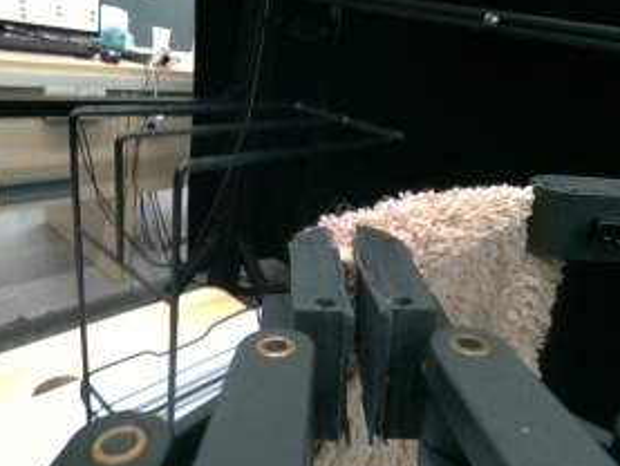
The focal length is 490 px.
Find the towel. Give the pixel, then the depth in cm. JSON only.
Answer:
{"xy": [455, 252], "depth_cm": 16.2}

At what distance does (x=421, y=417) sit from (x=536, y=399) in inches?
0.92

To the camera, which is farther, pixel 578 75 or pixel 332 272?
pixel 578 75

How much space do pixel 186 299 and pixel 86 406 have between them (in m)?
0.23

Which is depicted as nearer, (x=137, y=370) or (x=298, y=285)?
(x=298, y=285)

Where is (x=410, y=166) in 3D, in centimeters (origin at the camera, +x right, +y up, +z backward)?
(25.8, 17.0, -126.7)

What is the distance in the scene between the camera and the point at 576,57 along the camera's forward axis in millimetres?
963

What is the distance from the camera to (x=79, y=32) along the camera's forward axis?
5.130 ft

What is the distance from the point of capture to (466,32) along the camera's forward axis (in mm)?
1100

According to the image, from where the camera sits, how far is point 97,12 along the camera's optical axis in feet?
5.17

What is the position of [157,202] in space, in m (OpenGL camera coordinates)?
(-0.560, 0.110, -1.766)

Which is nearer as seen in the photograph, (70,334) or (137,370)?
(137,370)

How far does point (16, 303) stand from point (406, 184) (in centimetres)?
123.4

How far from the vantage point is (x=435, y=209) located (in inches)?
6.51

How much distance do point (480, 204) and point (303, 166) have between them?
4.481ft

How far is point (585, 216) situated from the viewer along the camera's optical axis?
15.9cm

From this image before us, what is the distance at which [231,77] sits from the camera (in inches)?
54.18

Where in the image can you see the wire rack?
[186, 231]

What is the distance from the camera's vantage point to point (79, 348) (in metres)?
0.50
